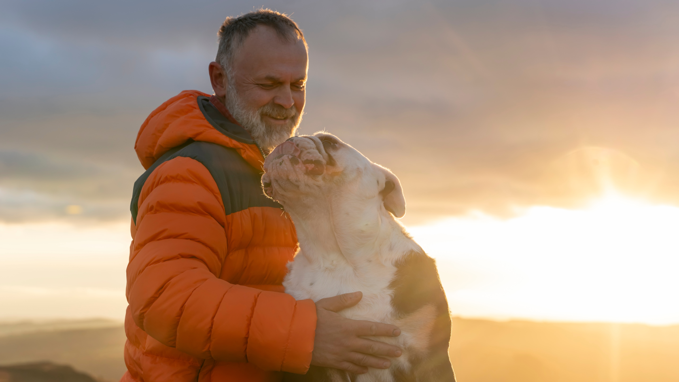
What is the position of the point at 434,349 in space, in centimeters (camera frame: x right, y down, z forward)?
(65, 108, 335)

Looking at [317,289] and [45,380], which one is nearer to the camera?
[317,289]

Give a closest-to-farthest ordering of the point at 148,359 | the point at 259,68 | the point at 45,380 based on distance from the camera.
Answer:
the point at 148,359 → the point at 259,68 → the point at 45,380

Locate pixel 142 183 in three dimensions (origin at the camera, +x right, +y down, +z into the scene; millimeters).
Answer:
(-1420, -57, 3505)

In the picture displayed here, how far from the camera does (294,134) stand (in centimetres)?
446

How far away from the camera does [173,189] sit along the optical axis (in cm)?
299

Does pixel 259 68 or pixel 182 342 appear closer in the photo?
pixel 182 342

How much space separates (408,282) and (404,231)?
471 mm

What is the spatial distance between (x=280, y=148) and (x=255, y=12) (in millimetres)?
1470

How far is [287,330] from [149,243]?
97 cm

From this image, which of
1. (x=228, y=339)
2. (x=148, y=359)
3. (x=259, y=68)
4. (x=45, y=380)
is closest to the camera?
(x=228, y=339)

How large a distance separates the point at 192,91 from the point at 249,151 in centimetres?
84

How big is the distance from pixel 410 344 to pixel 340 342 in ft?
2.04

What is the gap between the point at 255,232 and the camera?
3.41 metres

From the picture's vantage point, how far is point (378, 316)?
128 inches

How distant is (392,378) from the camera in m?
3.27

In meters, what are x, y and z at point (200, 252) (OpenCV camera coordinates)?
(-0.82, 0.36, 2.88)

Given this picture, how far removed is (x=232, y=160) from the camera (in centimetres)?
344

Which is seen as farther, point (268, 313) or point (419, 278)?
point (419, 278)

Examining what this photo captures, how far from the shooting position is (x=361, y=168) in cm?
358

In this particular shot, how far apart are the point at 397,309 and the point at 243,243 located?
1.13 m

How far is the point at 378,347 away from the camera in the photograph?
3.09m

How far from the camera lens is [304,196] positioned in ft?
11.2
